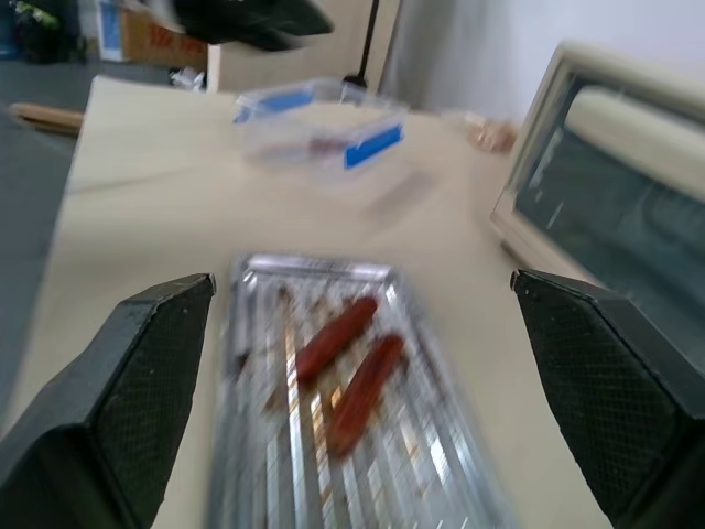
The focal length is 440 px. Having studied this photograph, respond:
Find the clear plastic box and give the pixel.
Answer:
(320, 132)

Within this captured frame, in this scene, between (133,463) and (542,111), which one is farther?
(542,111)

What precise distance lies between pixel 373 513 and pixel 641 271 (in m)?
0.269

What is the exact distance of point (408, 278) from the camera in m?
0.380

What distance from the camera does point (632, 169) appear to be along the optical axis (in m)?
0.325

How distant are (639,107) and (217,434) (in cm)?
34.3

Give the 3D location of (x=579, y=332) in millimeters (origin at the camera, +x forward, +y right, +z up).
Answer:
(75, 41, -12)

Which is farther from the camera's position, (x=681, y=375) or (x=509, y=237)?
(x=509, y=237)

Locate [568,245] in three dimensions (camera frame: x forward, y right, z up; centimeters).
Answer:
(37.8, 19.6, 1.7)

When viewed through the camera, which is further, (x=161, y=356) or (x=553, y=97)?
(x=553, y=97)

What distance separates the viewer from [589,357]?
0.072 m

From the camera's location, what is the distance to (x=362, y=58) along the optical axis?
101.6cm

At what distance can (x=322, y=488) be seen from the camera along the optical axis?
0.209 m

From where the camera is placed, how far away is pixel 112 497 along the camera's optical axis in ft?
0.199

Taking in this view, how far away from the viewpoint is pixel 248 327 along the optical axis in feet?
0.927

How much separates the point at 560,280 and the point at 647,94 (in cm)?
30.1

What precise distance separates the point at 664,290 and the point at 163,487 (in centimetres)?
35.8

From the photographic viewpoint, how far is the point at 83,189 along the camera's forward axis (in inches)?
15.60
